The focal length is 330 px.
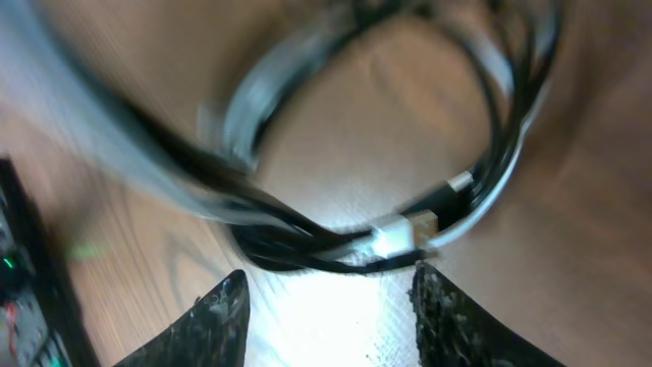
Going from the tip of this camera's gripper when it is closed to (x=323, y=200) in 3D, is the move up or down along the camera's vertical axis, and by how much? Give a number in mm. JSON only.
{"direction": "up", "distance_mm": 22}

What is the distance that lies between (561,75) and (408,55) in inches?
3.35

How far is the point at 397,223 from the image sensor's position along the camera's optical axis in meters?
0.18

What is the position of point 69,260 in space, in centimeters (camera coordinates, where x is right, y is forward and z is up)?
(-29.4, 38.0, -9.1)

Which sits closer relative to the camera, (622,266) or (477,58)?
(622,266)

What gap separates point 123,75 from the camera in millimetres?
359

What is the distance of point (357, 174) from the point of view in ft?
0.73

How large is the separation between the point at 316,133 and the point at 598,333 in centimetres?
19.2

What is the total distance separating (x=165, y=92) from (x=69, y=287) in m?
0.26

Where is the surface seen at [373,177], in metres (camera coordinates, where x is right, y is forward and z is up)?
(0.033, 0.216, 0.003)

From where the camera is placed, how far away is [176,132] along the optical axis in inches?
12.20

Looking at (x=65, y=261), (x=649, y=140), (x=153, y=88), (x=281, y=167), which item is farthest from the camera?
(x=65, y=261)

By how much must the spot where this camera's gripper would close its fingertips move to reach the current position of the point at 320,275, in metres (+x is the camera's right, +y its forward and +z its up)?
(-0.002, 0.133, -0.030)

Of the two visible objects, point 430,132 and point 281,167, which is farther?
point 281,167

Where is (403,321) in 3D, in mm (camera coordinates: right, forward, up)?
(49, 199, -84)

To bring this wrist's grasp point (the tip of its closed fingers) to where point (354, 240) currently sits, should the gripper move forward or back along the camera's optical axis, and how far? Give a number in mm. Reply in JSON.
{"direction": "forward", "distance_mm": 99}

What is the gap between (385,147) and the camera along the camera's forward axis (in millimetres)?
214

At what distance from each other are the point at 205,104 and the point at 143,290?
0.19 metres

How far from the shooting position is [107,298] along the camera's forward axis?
1.119ft

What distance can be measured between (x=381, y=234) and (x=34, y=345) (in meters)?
0.41

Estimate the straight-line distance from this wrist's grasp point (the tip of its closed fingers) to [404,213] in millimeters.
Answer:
110

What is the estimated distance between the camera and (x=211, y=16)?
0.30m

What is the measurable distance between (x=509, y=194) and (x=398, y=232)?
0.210ft

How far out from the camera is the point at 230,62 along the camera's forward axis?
28.5 cm

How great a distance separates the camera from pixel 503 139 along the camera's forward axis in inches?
7.16

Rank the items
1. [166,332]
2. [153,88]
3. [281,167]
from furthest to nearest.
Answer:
[153,88] → [281,167] → [166,332]

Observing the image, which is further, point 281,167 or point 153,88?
point 153,88
